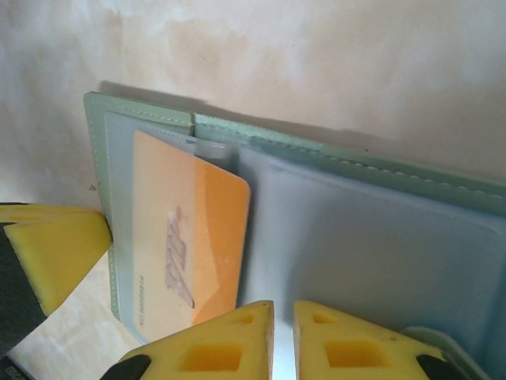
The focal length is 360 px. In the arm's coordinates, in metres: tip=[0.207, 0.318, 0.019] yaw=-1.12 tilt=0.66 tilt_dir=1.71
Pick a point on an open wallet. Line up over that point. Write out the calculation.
Open wallet: at (372, 242)
Going straight down, the gripper lands at: (305, 300)
Offset right in the picture ≈ 0.020 m
Offset up in the picture ≈ 0.025 m
Picture right, in the arm's axes = (cos(yaw), sin(yaw)) = (cos(-1.12), sin(-1.12)) = (0.436, -0.900)
Picture up, in the arm's axes = (-sin(yaw), cos(yaw)) = (0.900, 0.436)
Move = offset right * picture right + offset up * picture up = 0.020 * (0.436, -0.900) + 0.025 * (0.900, 0.436) = (0.031, -0.007) m
Goal = tip + move = (0.207, 0.318) + (0.031, -0.007) = (0.238, 0.311) m
Distance to move = sqrt(0.031^2 + (-0.007)^2) = 0.032 m
Lined up before moving (within 0.02 m)? 0.032 >= 0.02, so no
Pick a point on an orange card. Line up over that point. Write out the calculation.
Orange card: at (187, 235)
Going straight down, the gripper lands at: (305, 300)
Offset right in the picture ≈ -0.037 m
Offset up in the picture ≈ 0.015 m
Picture right, in the arm's axes = (cos(yaw), sin(yaw)) = (cos(-1.12), sin(-1.12)) = (0.436, -0.900)
Picture up, in the arm's axes = (-sin(yaw), cos(yaw)) = (0.900, 0.436)
Move = offset right * picture right + offset up * picture up = -0.037 * (0.436, -0.900) + 0.015 * (0.900, 0.436) = (-0.003, 0.040) m
Goal = tip + move = (0.207, 0.318) + (-0.003, 0.040) = (0.204, 0.358) m
Distance to move = sqrt((-0.003)^2 + 0.040^2) = 0.040 m
Lined up before moving (within 0.02 m)? 0.040 >= 0.02, so no
